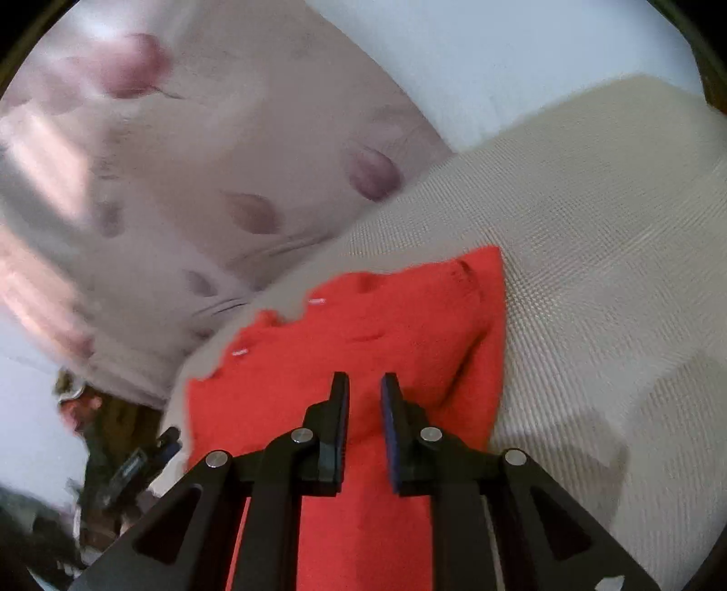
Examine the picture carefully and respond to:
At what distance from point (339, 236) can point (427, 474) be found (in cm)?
32.6

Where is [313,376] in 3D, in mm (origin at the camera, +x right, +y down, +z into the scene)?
(-36, 52, 205)

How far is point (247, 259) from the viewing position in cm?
38.7

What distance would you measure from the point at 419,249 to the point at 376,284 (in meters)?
0.051

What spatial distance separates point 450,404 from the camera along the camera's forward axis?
13.5 cm

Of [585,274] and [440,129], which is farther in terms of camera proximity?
[440,129]

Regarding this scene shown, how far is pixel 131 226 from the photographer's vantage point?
0.347m

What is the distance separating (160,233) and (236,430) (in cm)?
35.0

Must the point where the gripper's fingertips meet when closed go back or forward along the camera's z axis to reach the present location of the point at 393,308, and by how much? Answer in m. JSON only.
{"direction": "forward", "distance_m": 0.054}

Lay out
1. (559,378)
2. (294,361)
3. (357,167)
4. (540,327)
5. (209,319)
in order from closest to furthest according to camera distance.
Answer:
1. (559,378)
2. (540,327)
3. (294,361)
4. (357,167)
5. (209,319)

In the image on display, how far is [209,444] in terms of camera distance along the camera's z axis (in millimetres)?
264

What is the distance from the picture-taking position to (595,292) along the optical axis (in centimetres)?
11.2

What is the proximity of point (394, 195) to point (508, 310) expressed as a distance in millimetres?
221

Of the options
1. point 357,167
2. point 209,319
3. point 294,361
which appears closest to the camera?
point 294,361

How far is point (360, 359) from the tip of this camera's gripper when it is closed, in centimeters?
5.0

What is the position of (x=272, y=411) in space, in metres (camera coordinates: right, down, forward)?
(-0.076, 0.089, 0.218)

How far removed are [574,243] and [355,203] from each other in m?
0.262

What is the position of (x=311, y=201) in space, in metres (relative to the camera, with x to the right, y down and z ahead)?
(-0.062, -0.130, 0.327)

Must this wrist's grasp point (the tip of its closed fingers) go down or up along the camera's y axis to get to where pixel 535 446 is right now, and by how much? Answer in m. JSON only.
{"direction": "down", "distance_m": 0.029}

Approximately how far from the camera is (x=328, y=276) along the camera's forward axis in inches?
12.50

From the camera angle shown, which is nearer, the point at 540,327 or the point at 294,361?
the point at 540,327

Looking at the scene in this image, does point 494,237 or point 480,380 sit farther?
point 494,237

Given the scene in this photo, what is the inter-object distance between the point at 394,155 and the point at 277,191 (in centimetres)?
14.3

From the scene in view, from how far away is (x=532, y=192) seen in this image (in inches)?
6.84

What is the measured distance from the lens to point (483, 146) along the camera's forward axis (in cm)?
24.5

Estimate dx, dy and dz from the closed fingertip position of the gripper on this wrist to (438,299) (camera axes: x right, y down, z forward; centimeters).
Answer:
(4.4, -4.1, 3.3)

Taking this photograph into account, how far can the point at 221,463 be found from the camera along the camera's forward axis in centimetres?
6.3
